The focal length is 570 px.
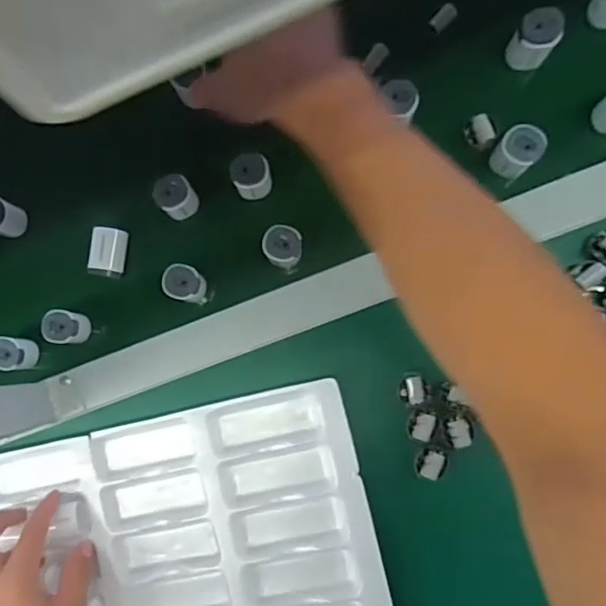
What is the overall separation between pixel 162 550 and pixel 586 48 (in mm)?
564

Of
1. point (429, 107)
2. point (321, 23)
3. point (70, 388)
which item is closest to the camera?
point (321, 23)

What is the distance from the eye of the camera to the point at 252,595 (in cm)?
45.7

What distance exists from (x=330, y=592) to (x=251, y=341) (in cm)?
22.3

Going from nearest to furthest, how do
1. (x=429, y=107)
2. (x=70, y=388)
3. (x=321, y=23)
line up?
(x=321, y=23) → (x=70, y=388) → (x=429, y=107)

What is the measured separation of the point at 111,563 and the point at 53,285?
0.261 m

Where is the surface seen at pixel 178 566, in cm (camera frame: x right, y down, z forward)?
(-10.7, 22.4, 45.4)

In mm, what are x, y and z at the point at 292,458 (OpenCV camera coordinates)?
(-12, 139, 496)

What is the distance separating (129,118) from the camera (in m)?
0.498

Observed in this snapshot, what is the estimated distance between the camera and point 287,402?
487 millimetres

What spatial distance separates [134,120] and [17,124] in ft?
0.369

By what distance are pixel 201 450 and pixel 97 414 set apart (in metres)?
0.101

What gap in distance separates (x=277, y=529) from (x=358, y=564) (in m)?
0.073

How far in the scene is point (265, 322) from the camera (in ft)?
1.634

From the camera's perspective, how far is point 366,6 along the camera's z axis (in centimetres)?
51.7

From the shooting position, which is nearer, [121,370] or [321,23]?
[321,23]

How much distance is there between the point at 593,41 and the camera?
0.544 metres

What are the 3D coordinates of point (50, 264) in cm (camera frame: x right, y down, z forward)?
(-23.9, -3.6, 51.3)

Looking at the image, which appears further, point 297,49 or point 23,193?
point 23,193

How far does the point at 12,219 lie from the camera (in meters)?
0.491

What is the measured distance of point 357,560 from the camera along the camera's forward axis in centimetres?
45.6

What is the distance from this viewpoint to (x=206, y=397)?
49.8 cm

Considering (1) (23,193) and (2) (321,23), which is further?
(1) (23,193)
